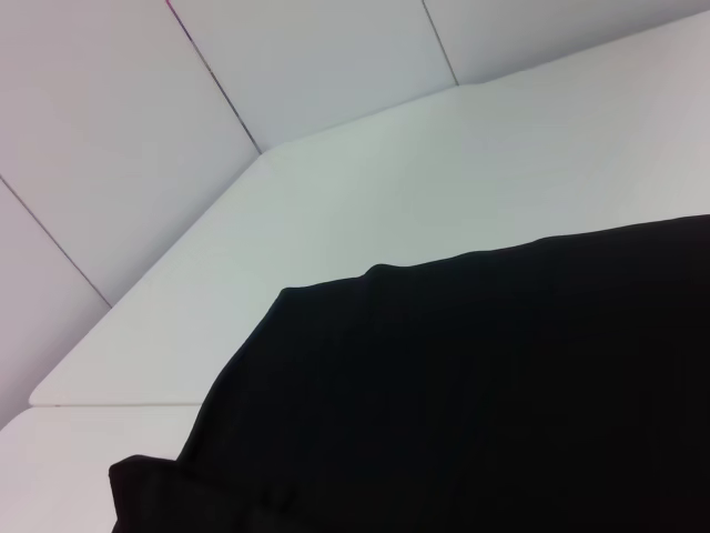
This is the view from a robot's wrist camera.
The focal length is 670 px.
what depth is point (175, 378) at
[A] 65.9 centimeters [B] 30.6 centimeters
[A] 65.9 centimeters
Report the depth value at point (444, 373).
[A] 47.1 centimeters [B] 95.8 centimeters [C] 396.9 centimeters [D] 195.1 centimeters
[A] 47.1 centimeters
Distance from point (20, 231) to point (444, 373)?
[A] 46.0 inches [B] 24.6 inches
[B] 24.6 inches
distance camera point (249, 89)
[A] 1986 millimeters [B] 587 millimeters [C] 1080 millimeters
[C] 1080 millimeters
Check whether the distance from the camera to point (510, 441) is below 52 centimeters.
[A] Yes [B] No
[A] Yes
